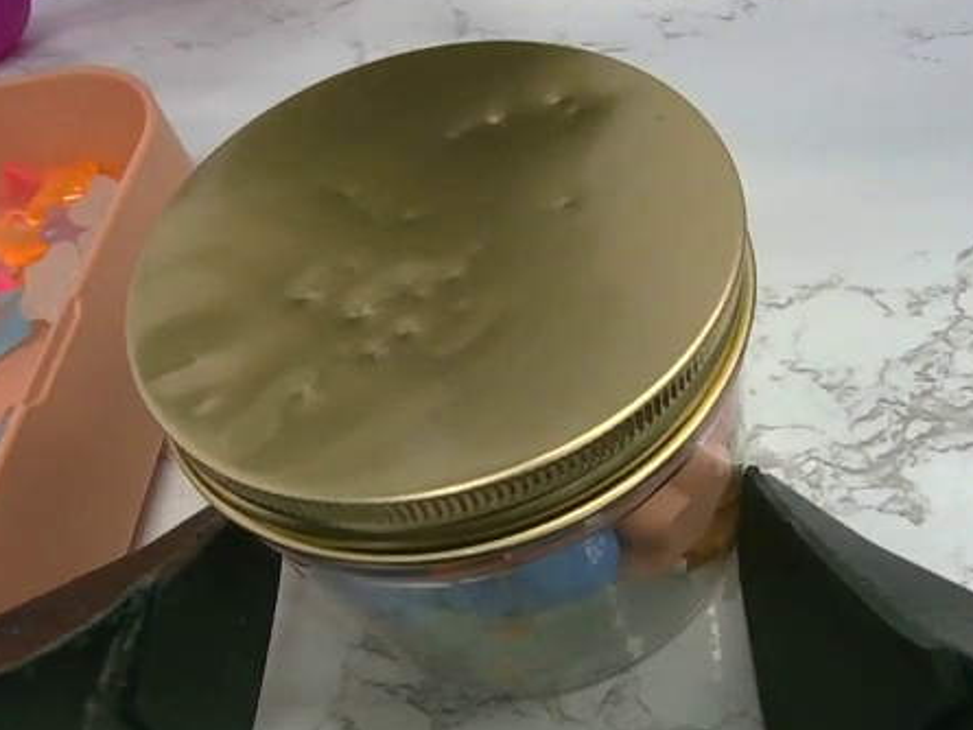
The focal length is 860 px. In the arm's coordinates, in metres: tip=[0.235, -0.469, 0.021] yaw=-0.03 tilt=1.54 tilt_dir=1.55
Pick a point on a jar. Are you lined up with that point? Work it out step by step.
Jar: pixel (440, 311)
Where the gripper would land if lowered vertically: (514, 499)
Error right in the picture: about 0.007 m, after correcting for the viewing angle (in raw pixels, the point is left of the landing spot)
Error up in the picture: about -0.011 m, after correcting for the viewing angle (in raw pixels, the point is above the landing spot)
Picture right, in the arm's axes = (cos(yaw), sin(yaw)) = (cos(-0.03), sin(-0.03)) = (1.000, -0.030)
Picture up, in the arm's axes = (-sin(yaw), cos(yaw)) = (0.030, 1.000)
Move = error right * picture right + error up * picture up = 0.007 * (1.000, -0.030) + (-0.011) * (0.030, 1.000) = (0.007, -0.011) m
New position = tip + move = (0.235, -0.469) + (0.007, -0.011) = (0.242, -0.480) m
Distance to move = sqrt(0.007^2 + (-0.011)^2) = 0.013 m
Lined up (within 0.02 m)? 0.013 < 0.02, so yes
